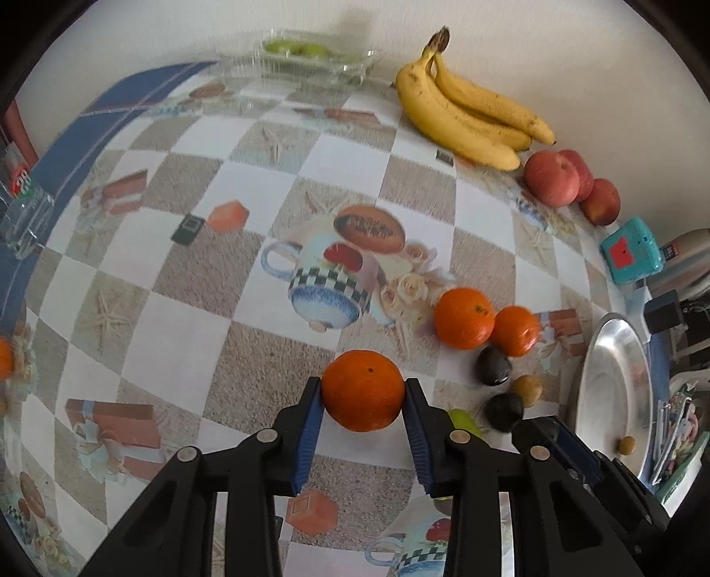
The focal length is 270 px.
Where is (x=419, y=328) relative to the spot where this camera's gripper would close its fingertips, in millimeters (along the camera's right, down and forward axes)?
(39, -25, 45)

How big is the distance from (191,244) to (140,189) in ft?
0.310

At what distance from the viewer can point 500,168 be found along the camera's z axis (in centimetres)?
24.2

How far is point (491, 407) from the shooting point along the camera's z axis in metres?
0.155

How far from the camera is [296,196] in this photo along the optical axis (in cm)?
18.6

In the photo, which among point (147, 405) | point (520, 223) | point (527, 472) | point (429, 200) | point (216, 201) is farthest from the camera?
point (520, 223)

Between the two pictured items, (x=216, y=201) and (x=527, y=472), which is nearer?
(x=527, y=472)

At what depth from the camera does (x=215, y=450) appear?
125 mm

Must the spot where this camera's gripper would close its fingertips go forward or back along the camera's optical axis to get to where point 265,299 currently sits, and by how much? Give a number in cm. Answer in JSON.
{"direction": "forward", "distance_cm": 2.9}

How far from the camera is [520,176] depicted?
0.272 metres

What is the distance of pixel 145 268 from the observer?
0.478ft

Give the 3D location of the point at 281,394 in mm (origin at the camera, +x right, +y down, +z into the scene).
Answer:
(-44, 46, 145)

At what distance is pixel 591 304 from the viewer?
231 mm

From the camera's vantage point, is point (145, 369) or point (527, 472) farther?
point (145, 369)

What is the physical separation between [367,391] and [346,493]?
81 millimetres

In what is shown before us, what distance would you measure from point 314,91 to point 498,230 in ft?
0.867

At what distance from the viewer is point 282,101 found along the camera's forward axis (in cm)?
22.5

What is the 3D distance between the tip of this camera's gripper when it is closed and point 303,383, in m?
0.038

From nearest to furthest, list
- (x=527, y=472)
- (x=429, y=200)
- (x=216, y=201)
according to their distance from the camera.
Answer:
(x=527, y=472)
(x=216, y=201)
(x=429, y=200)

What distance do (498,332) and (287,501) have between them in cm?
17.1

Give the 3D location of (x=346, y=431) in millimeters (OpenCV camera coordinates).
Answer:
(-8, 68, 146)

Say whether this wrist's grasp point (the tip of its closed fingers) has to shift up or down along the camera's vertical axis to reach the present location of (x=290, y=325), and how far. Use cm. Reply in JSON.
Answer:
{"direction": "up", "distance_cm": 2.7}

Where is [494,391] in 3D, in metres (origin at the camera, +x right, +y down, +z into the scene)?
(0.097, 0.056, 0.173)

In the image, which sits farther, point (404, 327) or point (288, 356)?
point (404, 327)

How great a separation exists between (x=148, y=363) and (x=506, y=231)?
0.304 metres

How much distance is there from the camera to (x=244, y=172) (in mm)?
183
